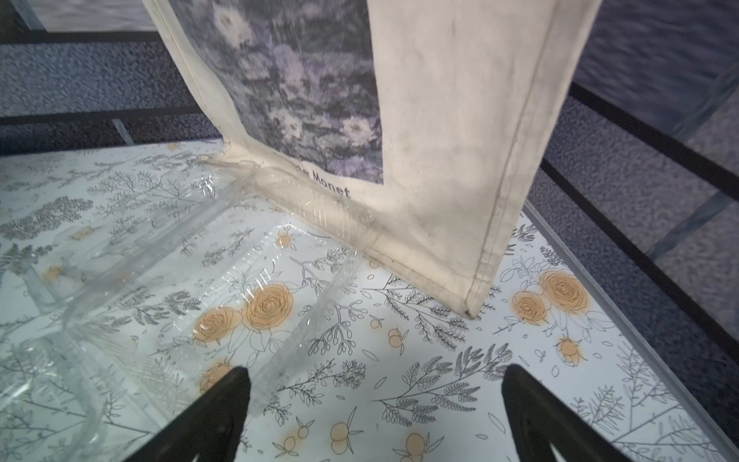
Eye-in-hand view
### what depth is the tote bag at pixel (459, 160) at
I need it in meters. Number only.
0.166

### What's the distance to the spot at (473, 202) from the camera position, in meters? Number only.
0.177

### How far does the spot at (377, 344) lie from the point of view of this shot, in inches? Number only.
7.7

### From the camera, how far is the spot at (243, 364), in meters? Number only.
0.185

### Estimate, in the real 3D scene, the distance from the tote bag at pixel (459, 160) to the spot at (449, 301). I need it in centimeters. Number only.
11.2

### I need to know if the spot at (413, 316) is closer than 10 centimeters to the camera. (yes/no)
No

